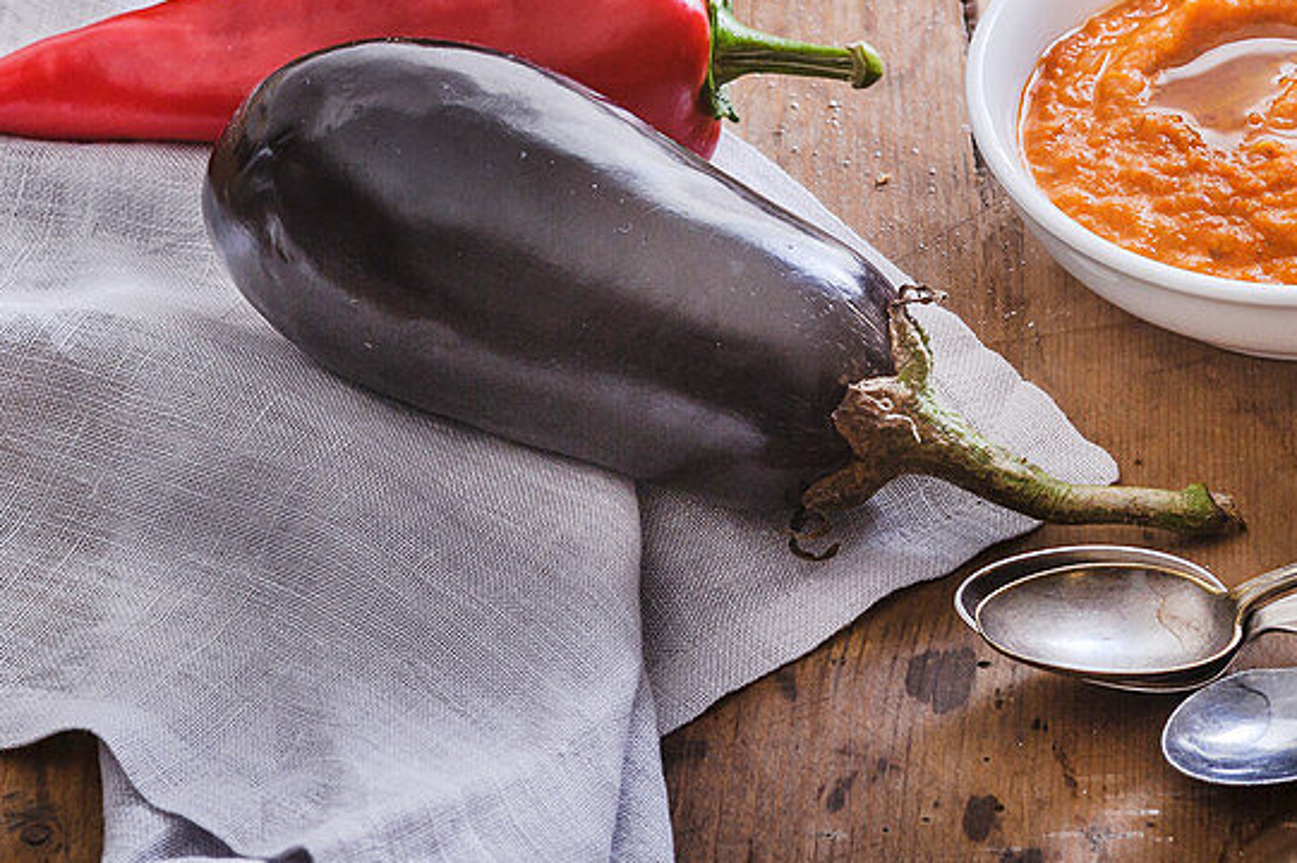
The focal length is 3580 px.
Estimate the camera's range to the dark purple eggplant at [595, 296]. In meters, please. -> Approximately 0.664 m.
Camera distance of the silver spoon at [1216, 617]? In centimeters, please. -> Approximately 65.5 cm.
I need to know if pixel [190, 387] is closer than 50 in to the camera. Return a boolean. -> True
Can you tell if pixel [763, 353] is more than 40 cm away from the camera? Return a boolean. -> True
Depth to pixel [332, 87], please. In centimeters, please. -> Approximately 68.4 cm.
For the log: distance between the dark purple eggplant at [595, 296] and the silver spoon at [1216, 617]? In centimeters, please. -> Approximately 12.9 cm.
